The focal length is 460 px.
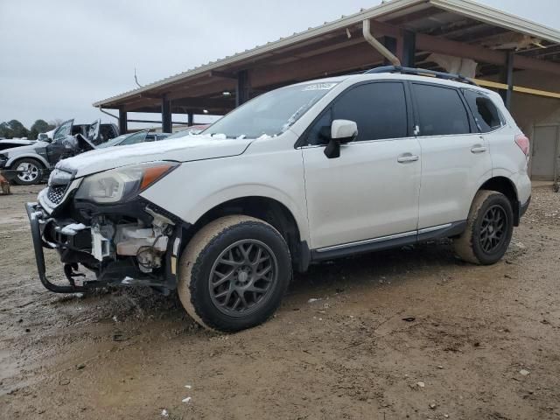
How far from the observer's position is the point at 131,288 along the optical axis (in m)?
4.09

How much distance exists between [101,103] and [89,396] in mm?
20148

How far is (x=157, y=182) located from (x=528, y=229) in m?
5.86

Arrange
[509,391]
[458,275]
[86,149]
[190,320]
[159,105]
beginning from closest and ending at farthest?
[509,391], [190,320], [458,275], [86,149], [159,105]

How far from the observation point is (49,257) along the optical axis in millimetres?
5191

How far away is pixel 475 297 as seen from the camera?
3.81 metres

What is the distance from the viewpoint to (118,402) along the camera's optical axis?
2.35 m

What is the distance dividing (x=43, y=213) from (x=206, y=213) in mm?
1193

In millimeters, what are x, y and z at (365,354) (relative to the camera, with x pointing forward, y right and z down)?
(2793, 518, 879)

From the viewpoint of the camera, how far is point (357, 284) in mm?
4156

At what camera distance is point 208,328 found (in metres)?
3.01

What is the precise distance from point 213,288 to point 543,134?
47.7ft

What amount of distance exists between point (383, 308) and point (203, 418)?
1.81 m

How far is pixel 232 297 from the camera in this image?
10.1 feet

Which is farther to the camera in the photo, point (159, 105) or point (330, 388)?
point (159, 105)

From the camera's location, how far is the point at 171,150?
2.99 meters

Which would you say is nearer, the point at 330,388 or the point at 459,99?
the point at 330,388

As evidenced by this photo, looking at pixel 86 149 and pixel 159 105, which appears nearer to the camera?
pixel 86 149

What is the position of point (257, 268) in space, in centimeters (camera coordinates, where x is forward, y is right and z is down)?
(314, -15, 40)

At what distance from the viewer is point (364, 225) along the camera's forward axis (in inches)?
145

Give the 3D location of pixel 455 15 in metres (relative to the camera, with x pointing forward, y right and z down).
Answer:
(7.82, 2.98, -3.31)

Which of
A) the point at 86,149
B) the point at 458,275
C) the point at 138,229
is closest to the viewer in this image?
the point at 138,229

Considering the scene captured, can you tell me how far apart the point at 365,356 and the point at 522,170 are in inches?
129
